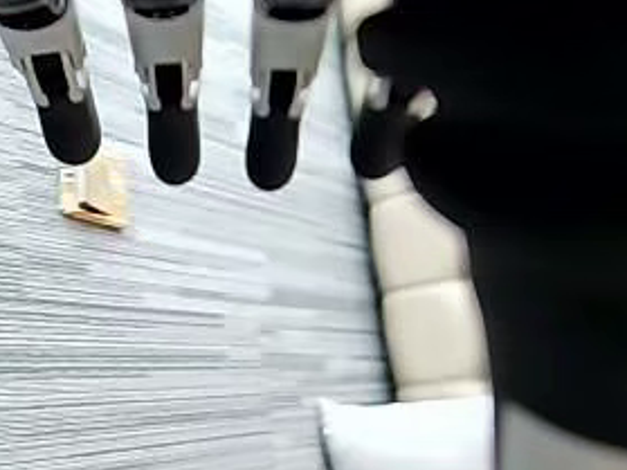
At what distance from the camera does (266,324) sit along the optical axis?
109.8 centimetres

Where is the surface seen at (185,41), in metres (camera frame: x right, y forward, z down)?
(-0.026, 0.146, -0.039)

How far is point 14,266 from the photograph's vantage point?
76.0 centimetres

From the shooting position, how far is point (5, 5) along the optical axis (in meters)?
0.115

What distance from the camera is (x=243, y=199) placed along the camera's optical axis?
111.3 centimetres

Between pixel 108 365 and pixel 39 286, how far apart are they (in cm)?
13.0

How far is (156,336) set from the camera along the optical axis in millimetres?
906

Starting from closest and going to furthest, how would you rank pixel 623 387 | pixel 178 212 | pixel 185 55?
pixel 623 387 < pixel 185 55 < pixel 178 212

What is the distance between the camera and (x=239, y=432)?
999 mm

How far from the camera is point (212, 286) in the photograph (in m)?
1.016

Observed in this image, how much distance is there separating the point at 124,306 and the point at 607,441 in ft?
2.809

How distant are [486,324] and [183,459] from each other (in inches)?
35.44

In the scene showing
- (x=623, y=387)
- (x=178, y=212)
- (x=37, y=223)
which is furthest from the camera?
(x=178, y=212)

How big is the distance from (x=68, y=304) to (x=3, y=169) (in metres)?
0.168

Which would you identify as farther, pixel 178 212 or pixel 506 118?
pixel 178 212

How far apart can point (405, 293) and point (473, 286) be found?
1376 mm

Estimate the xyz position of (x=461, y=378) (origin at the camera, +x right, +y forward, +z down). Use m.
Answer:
(0.280, 1.333, 0.276)

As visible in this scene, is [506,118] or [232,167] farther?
[232,167]

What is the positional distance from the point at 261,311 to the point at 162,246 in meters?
0.217

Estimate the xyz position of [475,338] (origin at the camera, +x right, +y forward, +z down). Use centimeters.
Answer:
(30.1, 132.3, 19.7)

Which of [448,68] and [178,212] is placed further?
[178,212]

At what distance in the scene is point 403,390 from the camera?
4.603 ft

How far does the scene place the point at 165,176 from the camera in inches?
7.60
